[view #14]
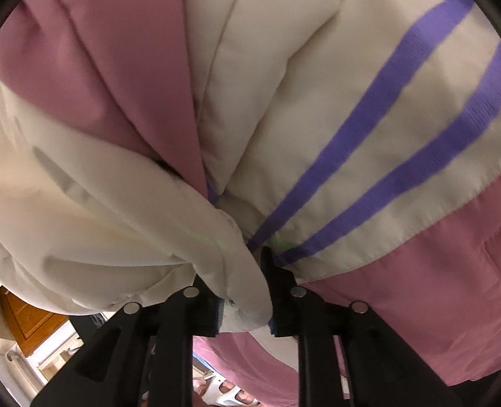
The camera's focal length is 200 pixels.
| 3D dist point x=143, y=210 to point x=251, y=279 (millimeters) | 53 |
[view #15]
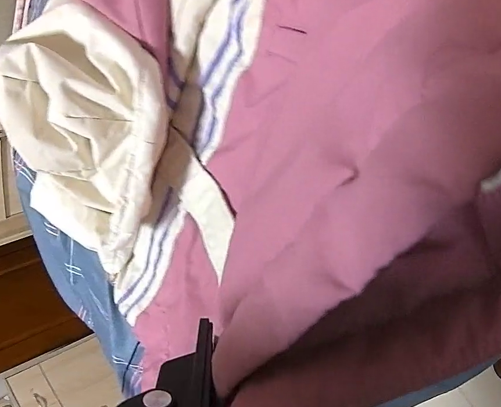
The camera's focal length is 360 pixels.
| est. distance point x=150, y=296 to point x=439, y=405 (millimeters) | 778 |
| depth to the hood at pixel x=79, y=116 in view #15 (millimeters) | 293 |
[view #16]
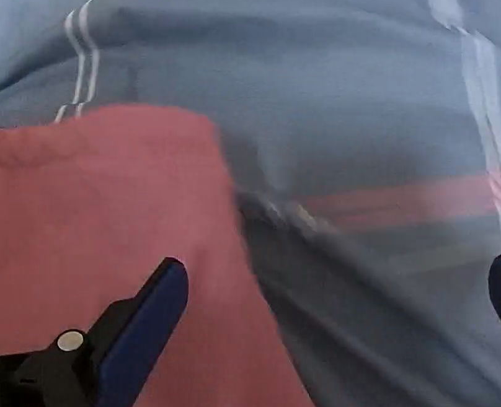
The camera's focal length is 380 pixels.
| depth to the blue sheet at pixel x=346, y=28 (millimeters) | 254 |
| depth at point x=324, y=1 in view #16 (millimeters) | 259 |
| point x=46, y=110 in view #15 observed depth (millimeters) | 305 |
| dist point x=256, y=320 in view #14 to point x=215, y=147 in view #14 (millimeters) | 82 |
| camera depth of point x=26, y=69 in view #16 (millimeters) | 275 |
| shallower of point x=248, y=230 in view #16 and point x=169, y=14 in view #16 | point x=248, y=230 in view #16 |
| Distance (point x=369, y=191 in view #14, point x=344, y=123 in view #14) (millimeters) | 28 |
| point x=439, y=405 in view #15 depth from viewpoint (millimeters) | 714 |
